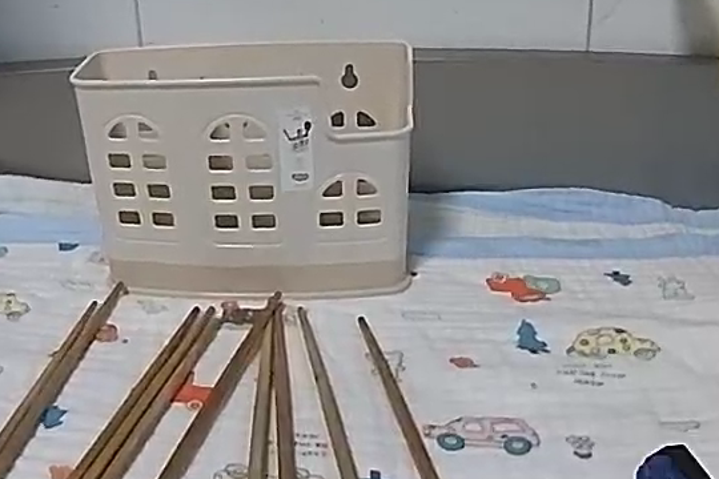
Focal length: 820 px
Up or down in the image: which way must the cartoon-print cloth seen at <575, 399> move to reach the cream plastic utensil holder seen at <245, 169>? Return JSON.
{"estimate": "up"}

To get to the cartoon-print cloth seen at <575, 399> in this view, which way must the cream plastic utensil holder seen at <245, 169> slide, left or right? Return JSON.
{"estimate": "right"}

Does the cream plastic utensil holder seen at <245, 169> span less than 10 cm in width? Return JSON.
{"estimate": false}

